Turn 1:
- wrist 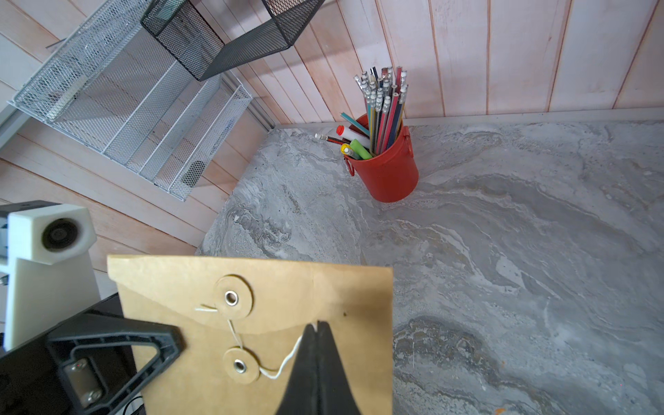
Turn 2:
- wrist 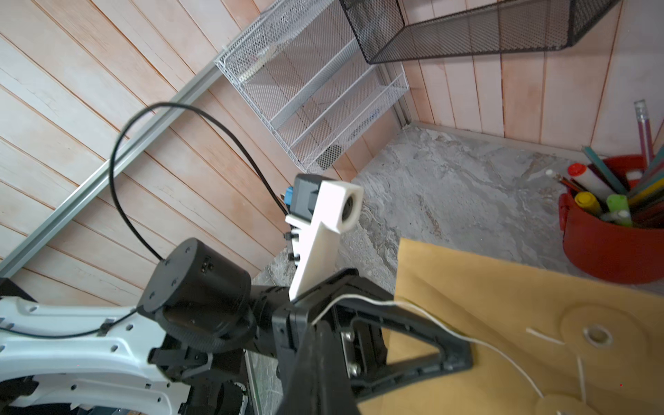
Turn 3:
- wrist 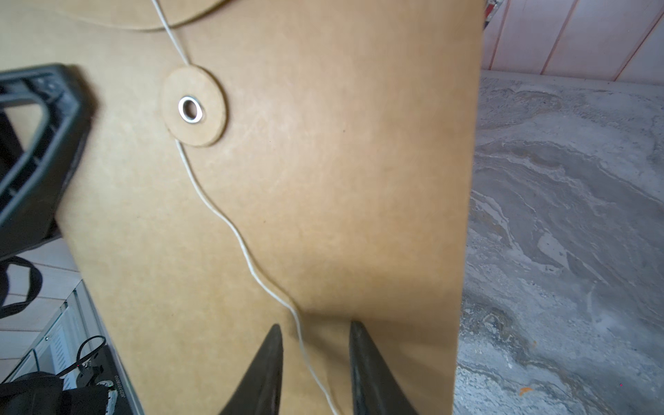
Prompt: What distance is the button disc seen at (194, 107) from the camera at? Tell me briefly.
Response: About 8 cm from the camera.

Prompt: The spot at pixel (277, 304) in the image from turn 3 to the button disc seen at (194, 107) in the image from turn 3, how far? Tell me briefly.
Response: About 7 cm.

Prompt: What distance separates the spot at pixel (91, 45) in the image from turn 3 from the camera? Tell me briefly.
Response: 8 cm from the camera.

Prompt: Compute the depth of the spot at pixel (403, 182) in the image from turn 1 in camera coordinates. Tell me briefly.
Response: Close to 38 cm.

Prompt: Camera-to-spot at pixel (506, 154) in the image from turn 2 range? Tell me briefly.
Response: Maybe 47 cm.

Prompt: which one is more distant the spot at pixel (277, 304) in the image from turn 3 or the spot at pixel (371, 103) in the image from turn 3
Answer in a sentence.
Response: The spot at pixel (277, 304) in the image from turn 3 is further away.

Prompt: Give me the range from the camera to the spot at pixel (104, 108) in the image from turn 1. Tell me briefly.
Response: Roughly 49 cm.

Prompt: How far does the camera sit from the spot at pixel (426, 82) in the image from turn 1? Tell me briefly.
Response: Roughly 43 cm.

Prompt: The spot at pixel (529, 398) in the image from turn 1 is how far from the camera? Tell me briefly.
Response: 23 cm, roughly.

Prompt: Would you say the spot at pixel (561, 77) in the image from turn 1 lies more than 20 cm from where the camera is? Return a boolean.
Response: True

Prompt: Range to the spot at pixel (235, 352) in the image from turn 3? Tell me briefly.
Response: 11 cm, roughly.

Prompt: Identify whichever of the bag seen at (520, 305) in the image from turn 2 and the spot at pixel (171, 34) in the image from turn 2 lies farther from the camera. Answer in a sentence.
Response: It's the spot at pixel (171, 34) in the image from turn 2.

